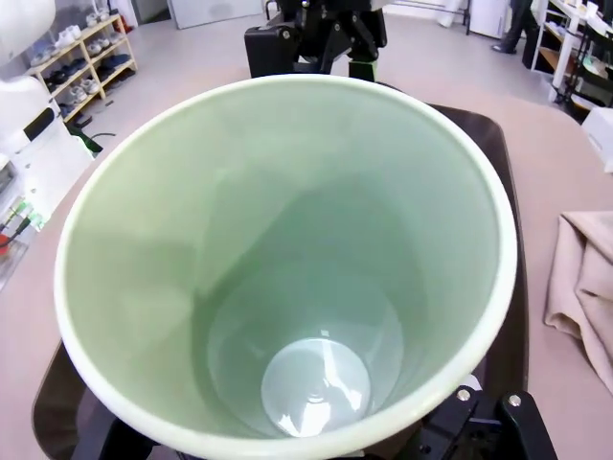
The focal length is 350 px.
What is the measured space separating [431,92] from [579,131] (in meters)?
0.20

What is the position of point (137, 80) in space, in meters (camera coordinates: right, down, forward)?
(-1.471, -1.338, 2.483)

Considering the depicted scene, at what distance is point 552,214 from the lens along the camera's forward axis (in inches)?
9.70

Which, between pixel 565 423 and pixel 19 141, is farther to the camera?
pixel 19 141

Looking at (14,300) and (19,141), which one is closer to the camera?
(14,300)

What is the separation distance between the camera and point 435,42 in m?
2.49

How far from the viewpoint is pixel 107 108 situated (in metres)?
2.24

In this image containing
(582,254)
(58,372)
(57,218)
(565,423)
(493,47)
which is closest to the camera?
(565,423)

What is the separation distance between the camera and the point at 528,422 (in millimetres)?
72

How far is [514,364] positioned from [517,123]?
0.28 m

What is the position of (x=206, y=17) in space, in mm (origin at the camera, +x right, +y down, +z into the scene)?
(-1150, -2419, 3169)

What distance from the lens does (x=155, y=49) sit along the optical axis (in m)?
2.92

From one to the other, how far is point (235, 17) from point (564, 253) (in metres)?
3.97

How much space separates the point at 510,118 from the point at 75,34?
291.8 centimetres

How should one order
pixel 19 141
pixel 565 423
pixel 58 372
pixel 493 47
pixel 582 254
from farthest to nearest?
pixel 493 47
pixel 19 141
pixel 582 254
pixel 58 372
pixel 565 423

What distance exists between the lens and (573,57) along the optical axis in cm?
163.5

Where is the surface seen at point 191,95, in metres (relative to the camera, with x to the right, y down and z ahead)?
(-0.158, -0.188, 0.414)

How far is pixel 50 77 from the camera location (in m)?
2.00

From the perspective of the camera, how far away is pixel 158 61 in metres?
2.67

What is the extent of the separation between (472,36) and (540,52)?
79.4 cm

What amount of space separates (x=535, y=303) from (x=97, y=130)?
2.61 metres

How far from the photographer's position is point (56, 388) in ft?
0.57

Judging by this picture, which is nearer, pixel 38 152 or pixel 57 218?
pixel 57 218
